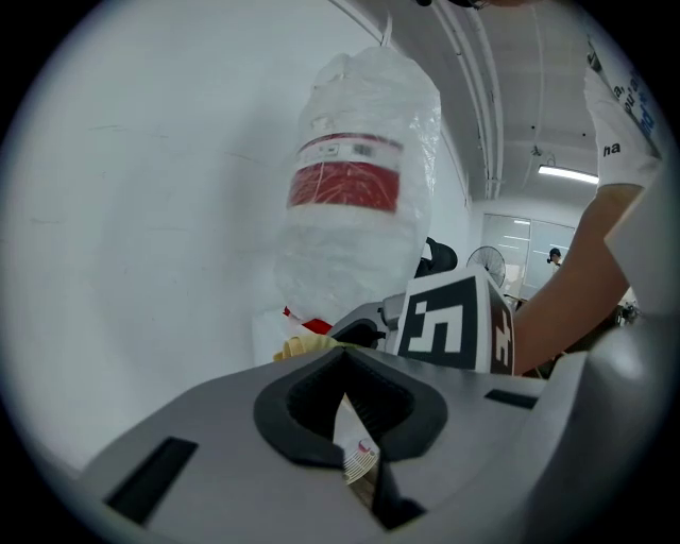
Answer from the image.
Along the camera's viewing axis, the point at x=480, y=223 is 274.4 cm out.
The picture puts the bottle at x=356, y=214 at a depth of 16.5 cm.
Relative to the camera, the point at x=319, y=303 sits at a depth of 18.2 cm.
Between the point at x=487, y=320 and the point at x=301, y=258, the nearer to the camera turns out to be the point at x=487, y=320.
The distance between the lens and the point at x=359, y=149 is 15.7 cm.
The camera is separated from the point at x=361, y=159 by 15.8 cm.
